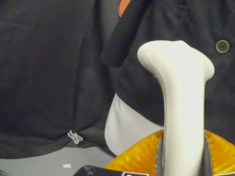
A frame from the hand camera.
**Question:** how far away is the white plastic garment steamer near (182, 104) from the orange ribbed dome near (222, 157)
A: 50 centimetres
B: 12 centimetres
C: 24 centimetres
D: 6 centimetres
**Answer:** D

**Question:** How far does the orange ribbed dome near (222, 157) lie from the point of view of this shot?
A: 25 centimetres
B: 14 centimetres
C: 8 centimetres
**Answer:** C

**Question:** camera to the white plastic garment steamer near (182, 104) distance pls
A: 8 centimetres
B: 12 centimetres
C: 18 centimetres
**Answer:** B

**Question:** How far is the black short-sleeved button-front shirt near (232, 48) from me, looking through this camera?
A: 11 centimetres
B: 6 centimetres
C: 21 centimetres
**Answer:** C

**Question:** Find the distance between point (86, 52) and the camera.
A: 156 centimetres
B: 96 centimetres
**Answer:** B

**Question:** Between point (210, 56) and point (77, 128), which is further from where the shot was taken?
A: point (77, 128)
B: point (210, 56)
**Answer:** A

